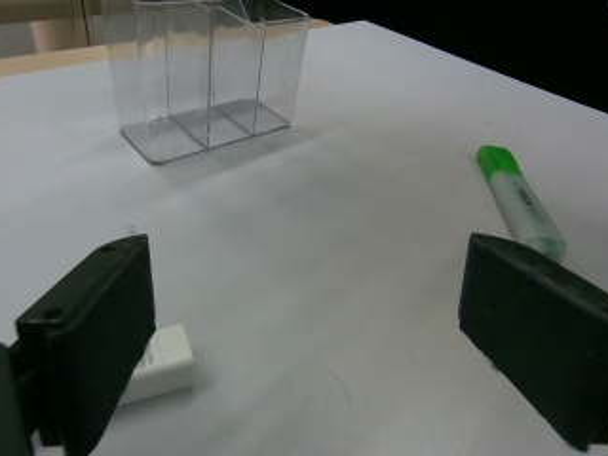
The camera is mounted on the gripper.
far object point x=35, y=171 vs the green highlighter at x=525, y=202 - The green highlighter at x=525, y=202.
sensor-to-eraser at x=162, y=365 distance - 15 centimetres.
farther from viewpoint point x=111, y=111 vs the organizer at x=206, y=76 - Point x=111, y=111.
distance from camera to point x=149, y=375 - 15 centimetres.
the organizer at x=206, y=76 to point x=35, y=65 dist - 27 centimetres.
which nearer point x=517, y=228 vs point x=491, y=116 - Point x=517, y=228.
